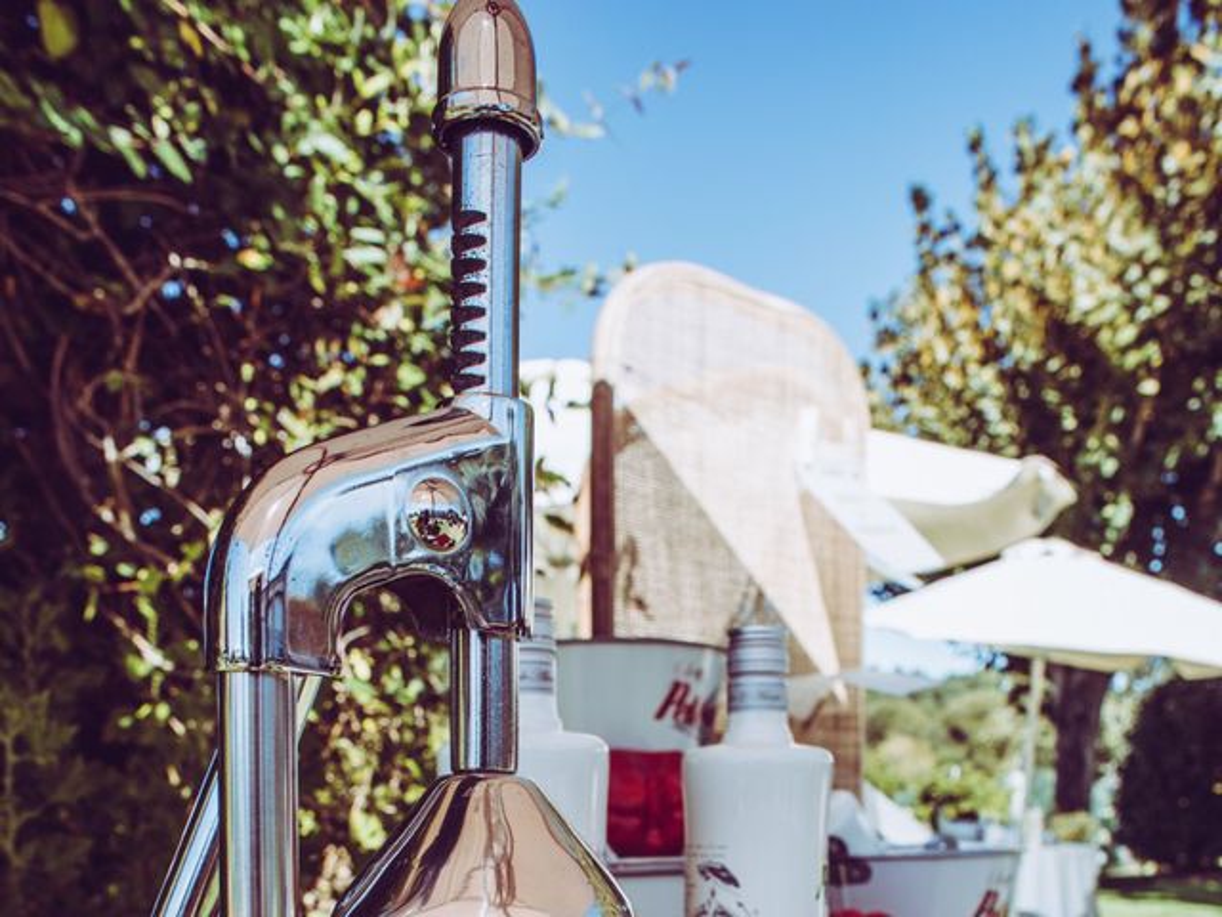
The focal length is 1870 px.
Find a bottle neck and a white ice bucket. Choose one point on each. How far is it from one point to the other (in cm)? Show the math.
Bottle neck: pixel (537, 688), depth ≈ 149.0 cm
White ice bucket: pixel (640, 690), depth ≈ 167.0 cm
Offset across the image ≈ 8.8 cm
Depth offset = 167.0 - 149.0 = 18.0 cm
Straight-line distance = √(offset across the image² + depth offset²) = √(8.8² + 18.0²) = 20.0 cm
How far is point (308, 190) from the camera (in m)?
2.088
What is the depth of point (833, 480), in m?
2.317
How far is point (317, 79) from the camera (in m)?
2.097
